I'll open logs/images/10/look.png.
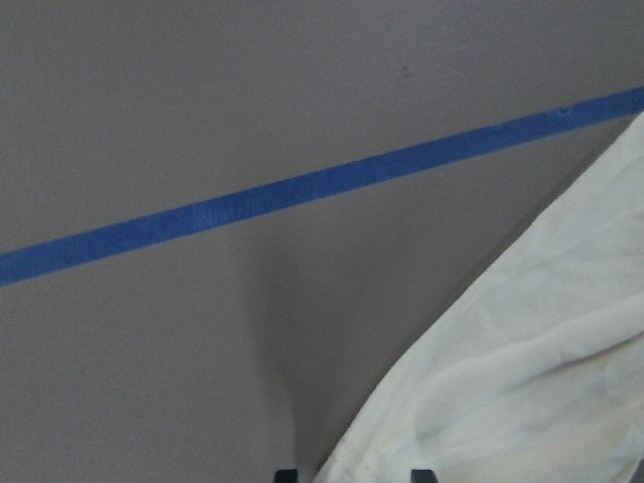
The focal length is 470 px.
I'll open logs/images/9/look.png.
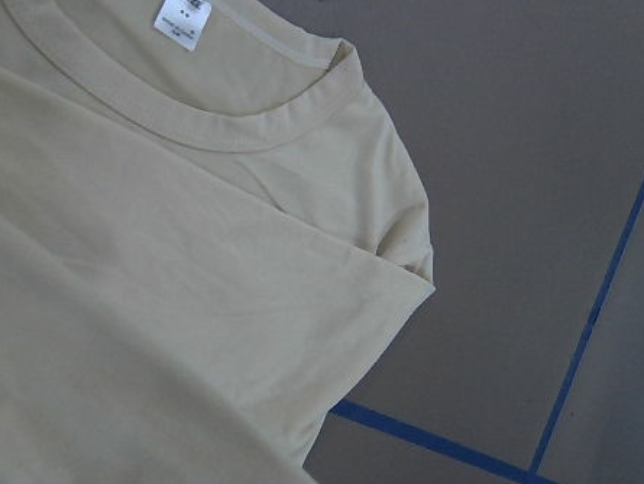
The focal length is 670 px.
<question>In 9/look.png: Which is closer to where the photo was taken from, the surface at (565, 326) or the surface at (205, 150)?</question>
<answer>surface at (205, 150)</answer>
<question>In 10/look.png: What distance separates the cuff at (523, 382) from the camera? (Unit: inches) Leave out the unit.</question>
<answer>6.8</answer>
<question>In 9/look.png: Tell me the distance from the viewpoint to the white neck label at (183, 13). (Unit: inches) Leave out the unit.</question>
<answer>11.9</answer>
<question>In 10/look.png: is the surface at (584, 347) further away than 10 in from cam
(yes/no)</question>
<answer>no</answer>
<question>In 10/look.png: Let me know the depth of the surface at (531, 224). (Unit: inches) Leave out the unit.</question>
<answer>7.0</answer>
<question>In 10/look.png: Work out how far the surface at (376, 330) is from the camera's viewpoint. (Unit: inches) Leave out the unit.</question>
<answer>6.7</answer>
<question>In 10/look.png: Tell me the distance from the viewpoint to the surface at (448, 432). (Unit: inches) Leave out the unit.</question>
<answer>6.6</answer>
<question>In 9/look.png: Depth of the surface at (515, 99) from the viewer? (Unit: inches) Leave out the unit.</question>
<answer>17.2</answer>
